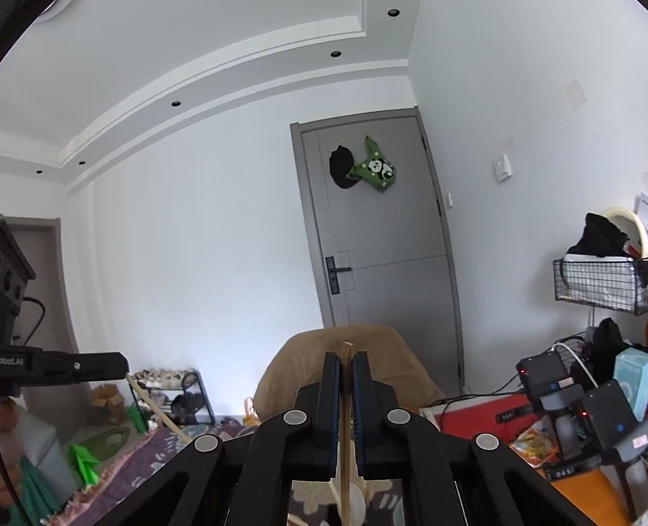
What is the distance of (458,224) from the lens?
149.4 centimetres

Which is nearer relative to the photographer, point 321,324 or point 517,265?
point 517,265

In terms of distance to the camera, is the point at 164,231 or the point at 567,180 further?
the point at 164,231

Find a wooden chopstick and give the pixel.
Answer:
(346, 479)

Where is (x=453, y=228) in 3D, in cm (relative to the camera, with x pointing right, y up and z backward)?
(76.6, 21.9, -159.1)

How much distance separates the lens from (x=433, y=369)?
5.645 ft

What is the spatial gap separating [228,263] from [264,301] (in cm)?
36.0

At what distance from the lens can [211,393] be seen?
6.243ft

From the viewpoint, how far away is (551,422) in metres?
0.29

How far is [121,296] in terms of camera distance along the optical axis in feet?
6.47

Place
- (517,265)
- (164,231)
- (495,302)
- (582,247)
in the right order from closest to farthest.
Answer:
1. (582,247)
2. (517,265)
3. (495,302)
4. (164,231)

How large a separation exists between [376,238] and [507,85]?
1.20 metres

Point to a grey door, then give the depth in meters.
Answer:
(380,269), 1.744 meters

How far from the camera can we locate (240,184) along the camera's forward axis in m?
1.83

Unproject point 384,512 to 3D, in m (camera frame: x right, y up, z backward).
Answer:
(0.077, -0.339, -0.275)

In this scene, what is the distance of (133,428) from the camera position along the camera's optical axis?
1.80 metres

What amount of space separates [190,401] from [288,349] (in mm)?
1375

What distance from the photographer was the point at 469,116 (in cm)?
101.6

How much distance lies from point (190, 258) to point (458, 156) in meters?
1.80
